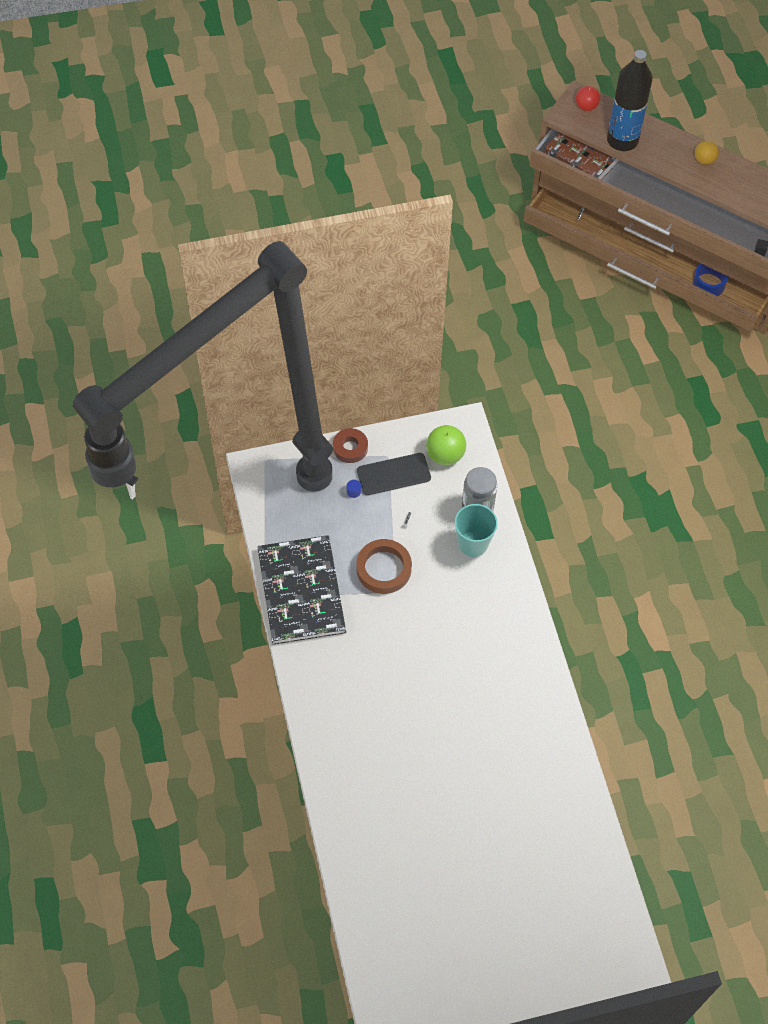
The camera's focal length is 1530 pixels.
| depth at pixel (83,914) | 3.57 metres |
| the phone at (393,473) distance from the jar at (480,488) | 0.22 metres |
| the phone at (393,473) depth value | 3.08 metres |
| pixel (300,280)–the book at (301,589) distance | 0.71 metres |
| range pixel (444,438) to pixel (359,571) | 0.32 metres |
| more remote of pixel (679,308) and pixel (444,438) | Pixel (679,308) |
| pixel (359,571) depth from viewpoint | 2.95 metres |
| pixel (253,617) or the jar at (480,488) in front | The jar at (480,488) |
